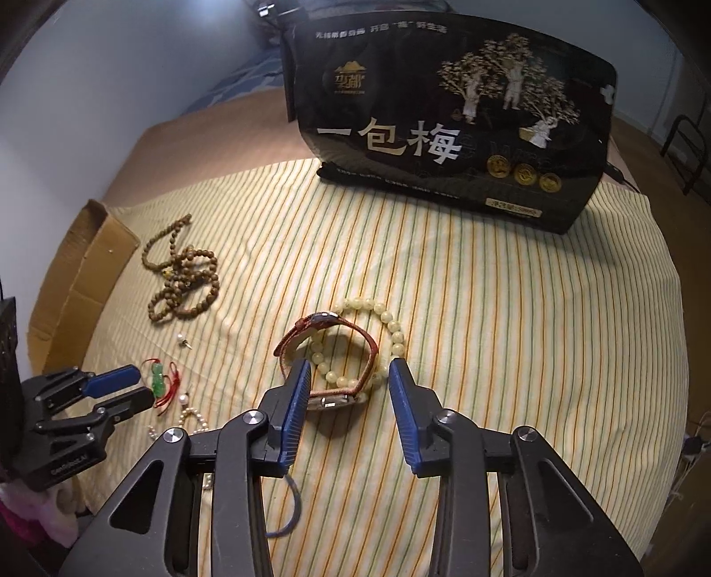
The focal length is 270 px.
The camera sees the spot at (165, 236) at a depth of 26 cm.
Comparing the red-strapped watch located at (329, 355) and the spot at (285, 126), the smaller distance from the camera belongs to the red-strapped watch located at (329, 355).
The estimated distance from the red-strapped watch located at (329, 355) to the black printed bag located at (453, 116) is 18 cm.
